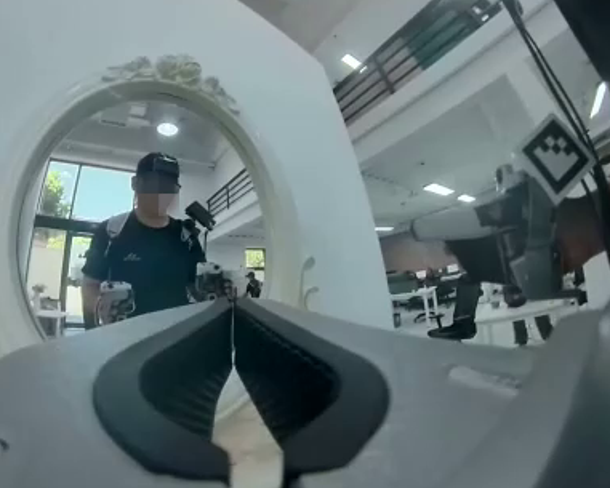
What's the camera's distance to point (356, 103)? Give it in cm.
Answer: Close to 310.4 cm.
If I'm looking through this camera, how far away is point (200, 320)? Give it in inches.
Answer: About 3.6 in from the camera.
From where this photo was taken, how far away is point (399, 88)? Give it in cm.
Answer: About 266.6 cm.
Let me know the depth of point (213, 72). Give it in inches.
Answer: Roughly 18.8 in from the viewpoint.
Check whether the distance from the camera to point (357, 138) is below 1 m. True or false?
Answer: false
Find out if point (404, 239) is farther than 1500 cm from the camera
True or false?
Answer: false
